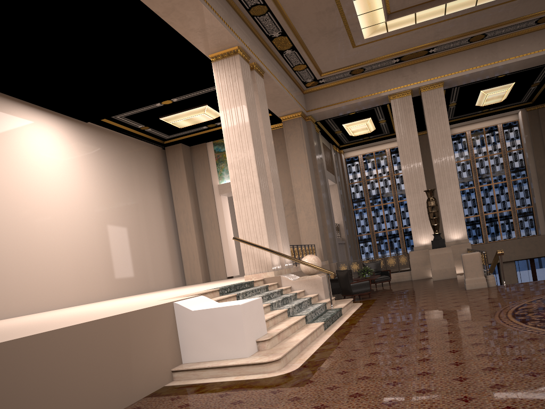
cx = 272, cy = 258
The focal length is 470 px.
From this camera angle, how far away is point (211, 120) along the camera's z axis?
53.3ft

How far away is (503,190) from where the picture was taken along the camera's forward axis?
21709 mm

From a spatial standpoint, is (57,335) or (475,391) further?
(57,335)

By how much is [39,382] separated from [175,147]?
15027 millimetres

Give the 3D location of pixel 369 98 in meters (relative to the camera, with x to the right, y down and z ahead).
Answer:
(3.34, -5.48, 16.11)

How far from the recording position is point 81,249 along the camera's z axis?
13110 mm

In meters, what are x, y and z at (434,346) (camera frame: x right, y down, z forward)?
(1.89, 1.03, 5.46)

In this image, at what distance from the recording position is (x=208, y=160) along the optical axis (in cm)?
1824

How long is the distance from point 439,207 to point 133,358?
13.1 m

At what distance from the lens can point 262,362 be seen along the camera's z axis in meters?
5.45

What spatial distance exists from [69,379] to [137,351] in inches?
41.6

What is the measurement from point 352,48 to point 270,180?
550 cm

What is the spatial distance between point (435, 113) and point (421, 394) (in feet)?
45.5

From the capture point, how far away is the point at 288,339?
22.0 ft

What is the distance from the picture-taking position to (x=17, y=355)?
12.3 feet

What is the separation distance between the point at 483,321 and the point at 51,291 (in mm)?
10044

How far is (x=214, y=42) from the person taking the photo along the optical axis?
10472 mm

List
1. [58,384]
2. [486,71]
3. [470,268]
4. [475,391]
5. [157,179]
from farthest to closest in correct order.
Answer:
[157,179] → [486,71] → [470,268] → [58,384] → [475,391]

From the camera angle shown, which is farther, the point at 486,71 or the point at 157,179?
the point at 157,179

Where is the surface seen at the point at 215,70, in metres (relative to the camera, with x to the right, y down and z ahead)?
(-1.35, -4.44, 11.07)

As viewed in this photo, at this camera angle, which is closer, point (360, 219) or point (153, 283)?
point (153, 283)

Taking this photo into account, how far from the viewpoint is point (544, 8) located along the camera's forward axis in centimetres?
1351

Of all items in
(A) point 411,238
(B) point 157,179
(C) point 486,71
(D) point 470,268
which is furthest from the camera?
(A) point 411,238
